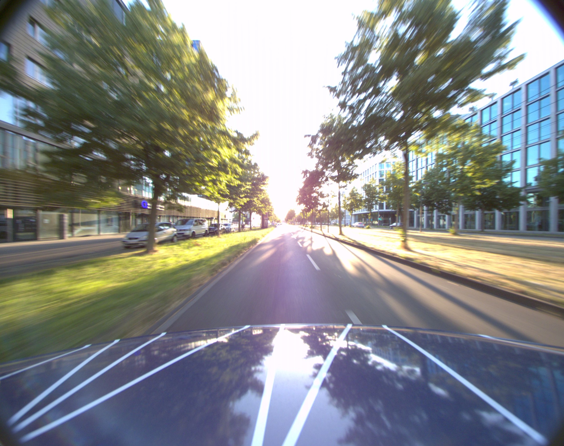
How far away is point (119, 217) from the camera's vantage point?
23482 mm

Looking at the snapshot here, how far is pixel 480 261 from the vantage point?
7301mm

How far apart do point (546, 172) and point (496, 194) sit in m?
7.35

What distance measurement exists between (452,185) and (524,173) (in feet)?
88.4

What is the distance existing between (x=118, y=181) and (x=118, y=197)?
216 centimetres

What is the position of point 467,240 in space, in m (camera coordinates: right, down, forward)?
(13.58, 1.13, 14.56)

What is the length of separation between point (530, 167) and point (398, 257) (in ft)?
148

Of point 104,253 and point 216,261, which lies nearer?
point 216,261

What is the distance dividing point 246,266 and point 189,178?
21.8 ft

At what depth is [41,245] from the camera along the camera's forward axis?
44.8ft

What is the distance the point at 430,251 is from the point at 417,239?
6.15m

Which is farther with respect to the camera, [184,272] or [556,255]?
[556,255]

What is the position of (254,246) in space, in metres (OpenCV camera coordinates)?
(-1.95, 1.46, 13.70)

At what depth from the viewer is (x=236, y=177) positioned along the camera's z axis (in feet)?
30.4

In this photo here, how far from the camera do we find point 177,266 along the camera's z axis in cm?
742

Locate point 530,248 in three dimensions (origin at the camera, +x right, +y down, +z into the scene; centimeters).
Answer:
(1315, 121, 1052)

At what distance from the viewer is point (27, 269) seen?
291 inches

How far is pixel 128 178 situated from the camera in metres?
7.79

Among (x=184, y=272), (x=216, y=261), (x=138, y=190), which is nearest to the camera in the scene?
(x=184, y=272)

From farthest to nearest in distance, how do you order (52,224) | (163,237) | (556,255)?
(52,224)
(163,237)
(556,255)

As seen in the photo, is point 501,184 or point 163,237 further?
point 501,184

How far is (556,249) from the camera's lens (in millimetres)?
10150

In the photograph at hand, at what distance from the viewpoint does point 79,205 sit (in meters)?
5.82
